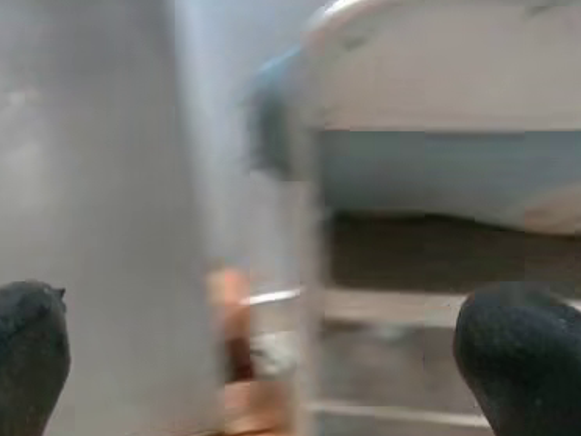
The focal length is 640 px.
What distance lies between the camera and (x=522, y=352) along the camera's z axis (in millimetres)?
87

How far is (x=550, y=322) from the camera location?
0.088 metres

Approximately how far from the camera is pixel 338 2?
56.3 cm

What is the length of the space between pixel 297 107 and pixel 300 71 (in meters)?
0.043

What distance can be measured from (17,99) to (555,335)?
512 millimetres

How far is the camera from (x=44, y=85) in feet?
1.694

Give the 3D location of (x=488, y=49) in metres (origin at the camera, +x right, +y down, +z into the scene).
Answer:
(0.166, -0.142, 0.578)

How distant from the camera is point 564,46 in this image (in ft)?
1.871

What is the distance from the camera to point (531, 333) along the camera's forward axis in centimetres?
8.8

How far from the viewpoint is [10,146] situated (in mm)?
527

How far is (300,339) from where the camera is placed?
808 millimetres

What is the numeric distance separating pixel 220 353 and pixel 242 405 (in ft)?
0.396

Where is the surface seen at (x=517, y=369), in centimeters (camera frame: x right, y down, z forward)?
(3.0, 2.0, 8.7)

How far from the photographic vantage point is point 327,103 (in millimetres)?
648

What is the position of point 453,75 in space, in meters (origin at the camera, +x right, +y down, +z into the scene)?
(0.144, -0.126, 0.603)
